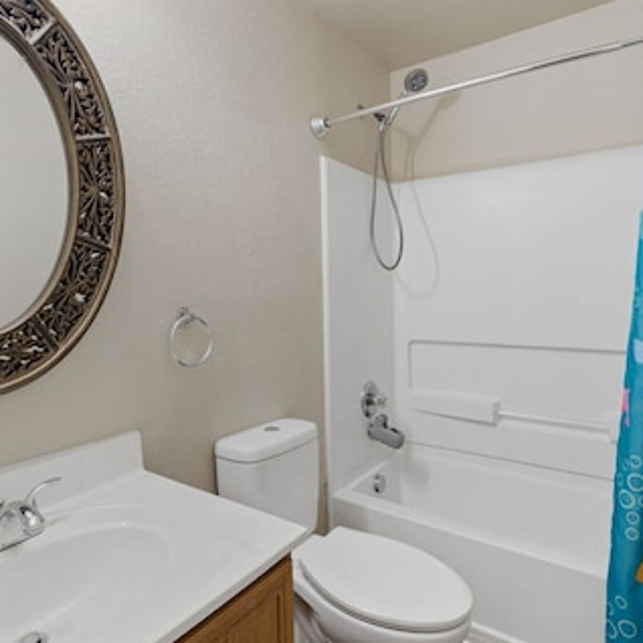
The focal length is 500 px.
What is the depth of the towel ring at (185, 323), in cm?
141.3
